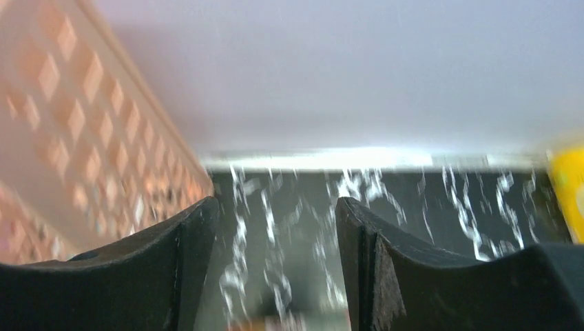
Query: Quick one: the point at x=174, y=145 or the point at x=282, y=163, which is farther out from the camera? Return JSON.
Result: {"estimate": "point at x=282, y=163"}
Query: Q: distance between the point at x=174, y=145 and the point at x=347, y=109 in centimetres? Round it. Return JSON.
Result: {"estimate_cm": 18}
Query: Tell me which of the point at x=173, y=195 and the point at x=255, y=139 is more distant from the lens. Return JSON.
Result: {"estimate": "point at x=255, y=139"}
Query: From this vantage point, how far off is the point at x=370, y=235 in centimetres? Round it. Return JSON.
Result: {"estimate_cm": 9}
Query: What distance separates the point at x=86, y=18 from the camera in centimetres? Round it. Return JSON.
Result: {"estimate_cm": 15}
Query: Find the distance between the point at x=347, y=109 and the camera. Use centimetres. Round it. Return JSON.
Result: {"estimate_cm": 32}
